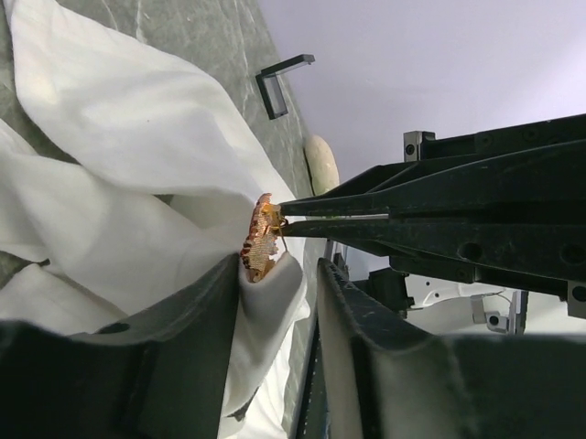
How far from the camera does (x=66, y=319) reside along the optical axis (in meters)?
0.18

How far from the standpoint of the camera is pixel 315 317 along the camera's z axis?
1.881 ft

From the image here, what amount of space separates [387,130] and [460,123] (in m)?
0.14

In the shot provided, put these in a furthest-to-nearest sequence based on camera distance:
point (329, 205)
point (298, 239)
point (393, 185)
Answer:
point (298, 239), point (393, 185), point (329, 205)

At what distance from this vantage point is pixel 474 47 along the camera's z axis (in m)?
0.64

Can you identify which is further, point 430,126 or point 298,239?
point 430,126

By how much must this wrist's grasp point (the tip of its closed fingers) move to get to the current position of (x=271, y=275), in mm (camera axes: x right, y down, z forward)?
(-2, 3, -14)

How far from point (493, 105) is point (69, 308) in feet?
2.52

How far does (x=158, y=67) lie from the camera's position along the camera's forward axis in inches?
12.72

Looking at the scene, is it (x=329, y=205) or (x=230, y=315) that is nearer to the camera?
(x=230, y=315)

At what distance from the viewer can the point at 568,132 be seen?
5.38 inches

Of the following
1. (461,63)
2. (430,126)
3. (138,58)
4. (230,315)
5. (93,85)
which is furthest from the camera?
(430,126)

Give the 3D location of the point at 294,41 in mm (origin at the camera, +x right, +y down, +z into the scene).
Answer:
(5, -346, 683)

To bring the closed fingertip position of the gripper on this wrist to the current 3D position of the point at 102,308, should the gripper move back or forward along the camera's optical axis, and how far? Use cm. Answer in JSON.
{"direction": "forward", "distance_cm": 4.8}

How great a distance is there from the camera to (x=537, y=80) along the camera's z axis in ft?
2.13

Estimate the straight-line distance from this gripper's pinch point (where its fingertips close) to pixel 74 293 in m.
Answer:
0.12

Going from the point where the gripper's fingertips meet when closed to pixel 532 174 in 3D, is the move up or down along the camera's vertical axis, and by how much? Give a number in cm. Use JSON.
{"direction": "up", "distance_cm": 3.5}

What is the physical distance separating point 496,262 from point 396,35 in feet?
2.06

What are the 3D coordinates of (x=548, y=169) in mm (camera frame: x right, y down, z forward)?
(93, -19, 128)

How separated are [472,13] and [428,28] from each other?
0.240 ft

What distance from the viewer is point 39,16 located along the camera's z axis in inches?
9.12

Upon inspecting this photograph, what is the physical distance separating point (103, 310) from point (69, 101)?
141mm

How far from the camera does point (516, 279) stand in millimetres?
166

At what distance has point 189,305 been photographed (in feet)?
0.30

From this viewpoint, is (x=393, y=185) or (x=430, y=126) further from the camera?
(x=430, y=126)

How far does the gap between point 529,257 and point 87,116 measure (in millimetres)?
262

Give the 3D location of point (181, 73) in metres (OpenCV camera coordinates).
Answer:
(-0.104, -0.140, 0.336)
